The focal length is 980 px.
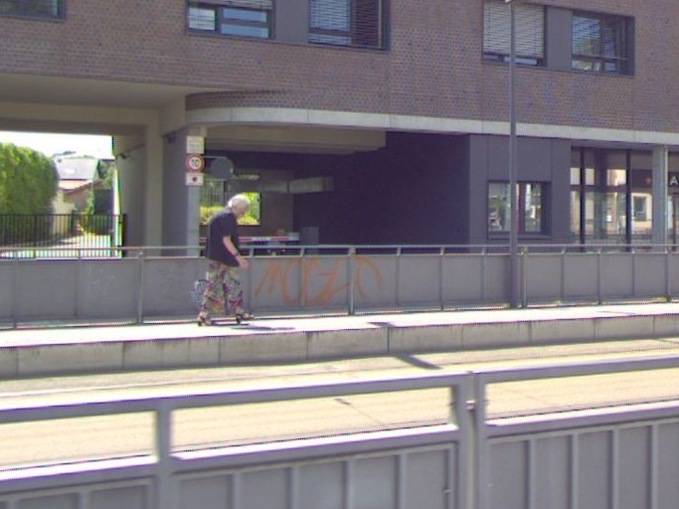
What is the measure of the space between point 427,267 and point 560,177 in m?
12.9

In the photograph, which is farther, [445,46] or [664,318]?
[445,46]

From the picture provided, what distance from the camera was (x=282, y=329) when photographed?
38.1ft

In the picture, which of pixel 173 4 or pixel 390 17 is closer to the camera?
pixel 173 4

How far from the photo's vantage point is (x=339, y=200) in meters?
34.6

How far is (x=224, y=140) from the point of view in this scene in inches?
1279

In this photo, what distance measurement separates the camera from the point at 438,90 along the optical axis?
82.3ft

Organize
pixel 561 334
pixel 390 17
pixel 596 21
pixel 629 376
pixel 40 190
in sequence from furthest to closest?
pixel 40 190, pixel 596 21, pixel 390 17, pixel 561 334, pixel 629 376

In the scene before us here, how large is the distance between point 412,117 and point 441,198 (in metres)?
2.87

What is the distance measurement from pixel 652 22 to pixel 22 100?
17.5 meters

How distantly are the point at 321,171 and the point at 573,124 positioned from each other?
459 inches

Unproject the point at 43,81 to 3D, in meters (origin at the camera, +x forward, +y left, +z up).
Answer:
(24.43, 6.76, 3.95)

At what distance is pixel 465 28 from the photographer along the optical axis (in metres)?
25.2

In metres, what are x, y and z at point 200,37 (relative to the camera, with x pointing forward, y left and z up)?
(23.04, 3.07, 4.77)

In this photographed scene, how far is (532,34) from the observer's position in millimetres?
26134

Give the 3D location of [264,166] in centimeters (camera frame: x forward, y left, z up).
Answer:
(4015, 282, 338)

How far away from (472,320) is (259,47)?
12.8m

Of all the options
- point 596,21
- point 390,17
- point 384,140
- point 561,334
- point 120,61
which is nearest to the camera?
point 561,334

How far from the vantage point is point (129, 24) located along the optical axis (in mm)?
22546

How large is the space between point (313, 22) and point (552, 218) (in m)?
8.18

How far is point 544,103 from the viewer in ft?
85.5

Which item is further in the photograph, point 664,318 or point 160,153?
point 160,153

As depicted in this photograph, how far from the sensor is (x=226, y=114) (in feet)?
79.4
